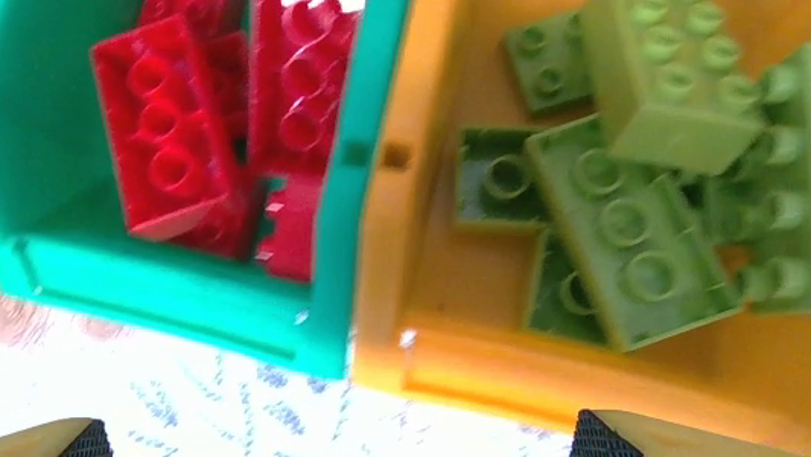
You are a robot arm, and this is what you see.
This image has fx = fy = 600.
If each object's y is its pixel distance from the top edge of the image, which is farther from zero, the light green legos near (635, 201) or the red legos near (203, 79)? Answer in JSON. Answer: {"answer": "the light green legos"}
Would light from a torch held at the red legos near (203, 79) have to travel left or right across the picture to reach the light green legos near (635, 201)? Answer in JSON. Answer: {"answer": "right"}
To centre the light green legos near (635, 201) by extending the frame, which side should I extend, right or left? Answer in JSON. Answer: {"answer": "right"}
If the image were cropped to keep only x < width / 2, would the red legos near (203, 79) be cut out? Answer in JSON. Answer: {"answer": "no"}
